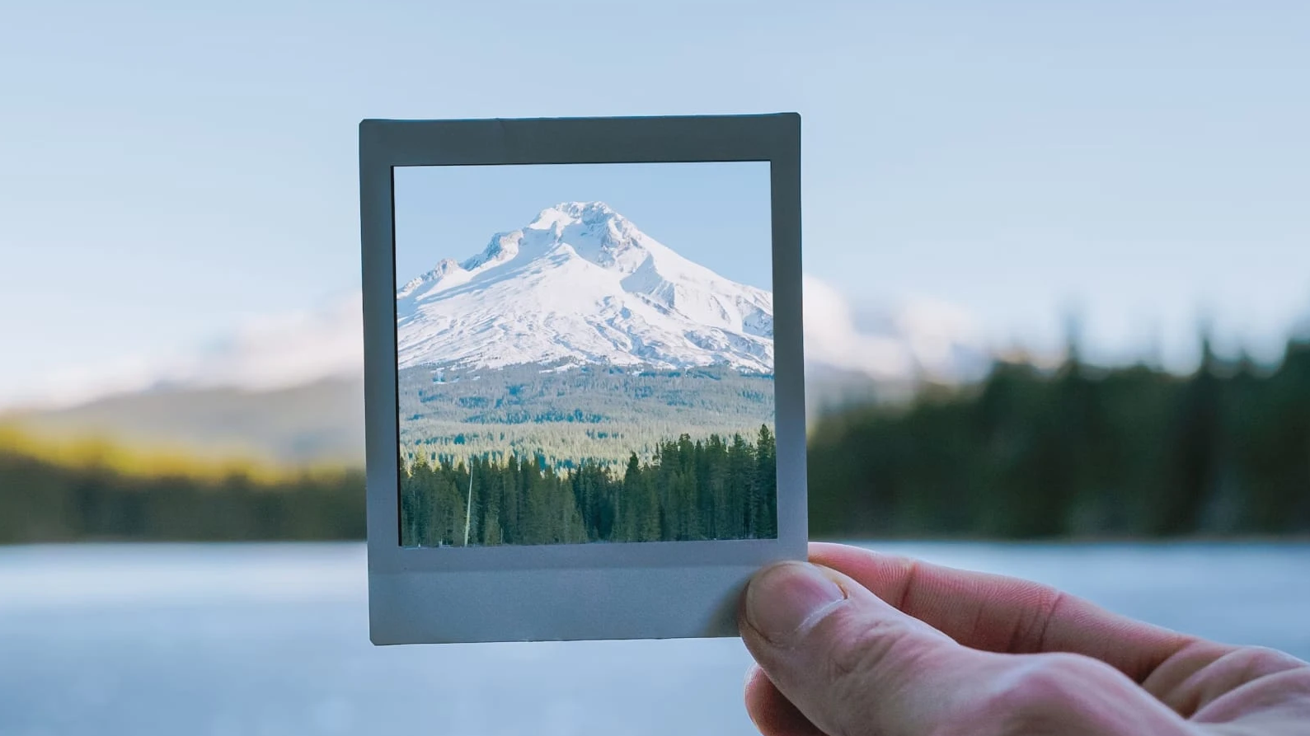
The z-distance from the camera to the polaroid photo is 24.7 centimetres.
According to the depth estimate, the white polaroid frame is 24.3 centimetres from the camera.
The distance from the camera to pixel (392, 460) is 24.5 centimetres.
